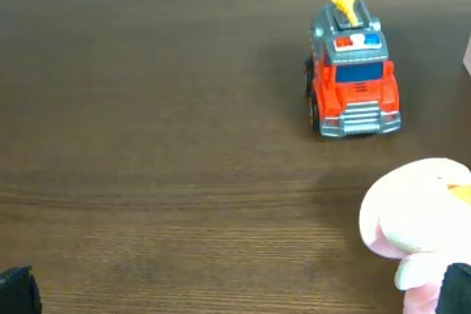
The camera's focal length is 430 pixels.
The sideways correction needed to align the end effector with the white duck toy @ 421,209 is 9.1 cm right.
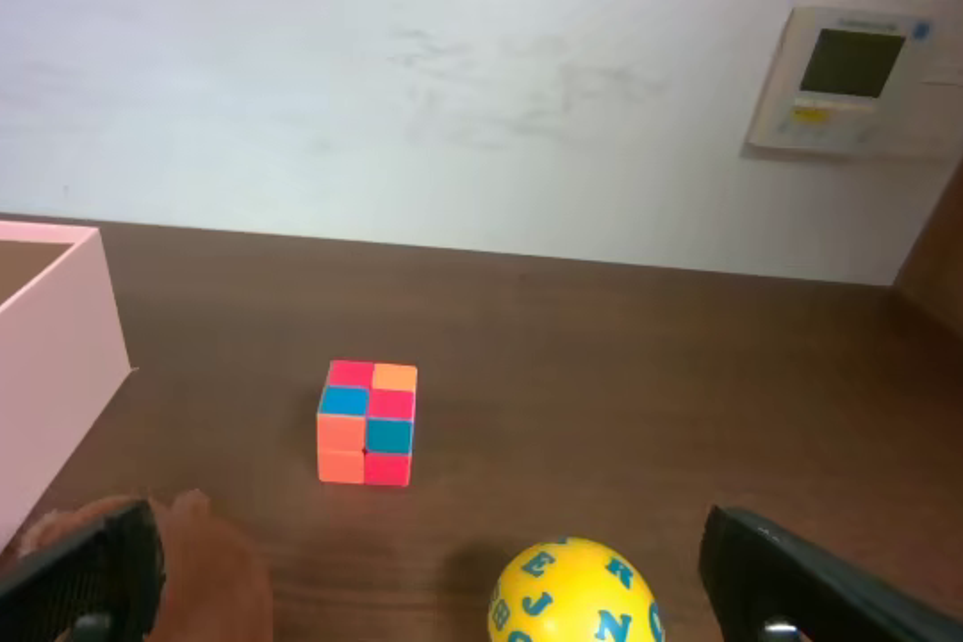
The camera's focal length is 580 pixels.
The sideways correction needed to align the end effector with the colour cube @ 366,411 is 4.0 cm left.
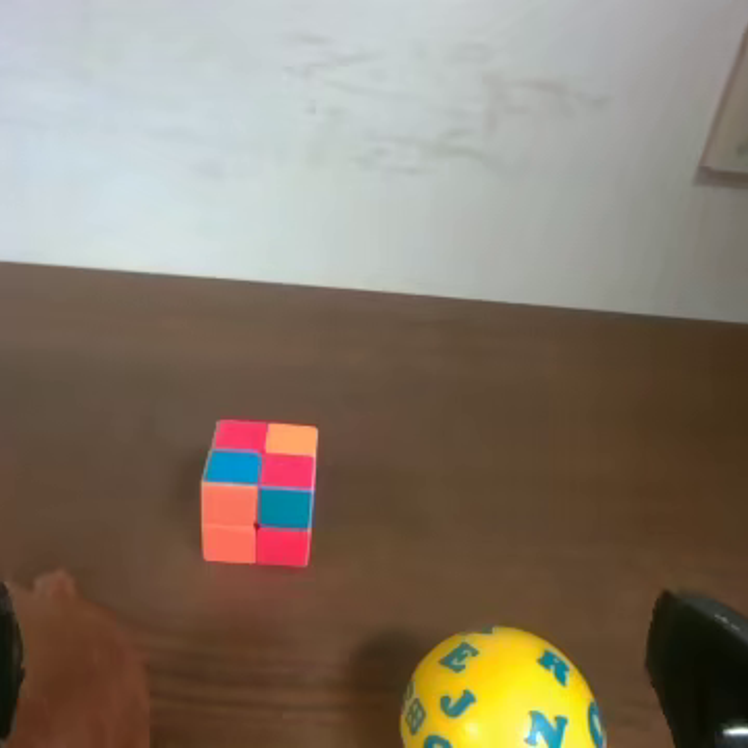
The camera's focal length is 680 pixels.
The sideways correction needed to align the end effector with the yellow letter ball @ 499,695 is 4.8 cm right.
